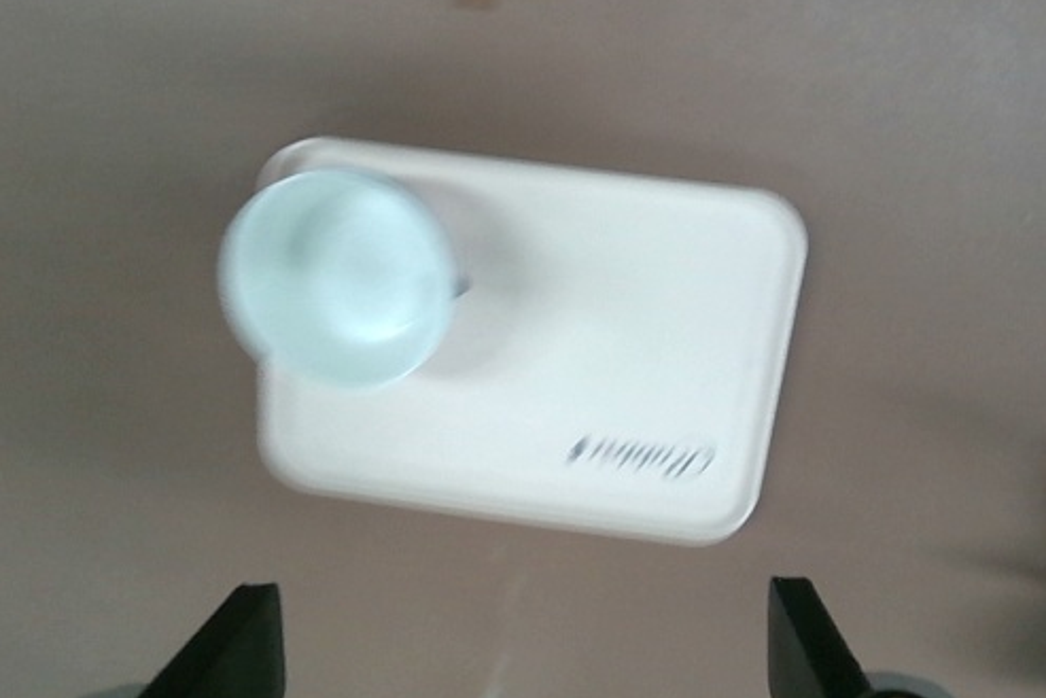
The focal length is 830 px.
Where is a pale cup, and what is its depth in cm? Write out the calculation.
Position in the image: (338, 276)
Edge pixels: (226, 238), (451, 313)
Size in pixels = √((451 − 226)² + (313 − 238)²) = 237 px
True size ≈ 12.2 cm
Depth = focal length × true size ÷ size in pixels = 830 × 12.2 ÷ 237 = 42.7 cm
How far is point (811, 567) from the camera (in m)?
0.524
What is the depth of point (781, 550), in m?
0.522
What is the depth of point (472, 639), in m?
0.557
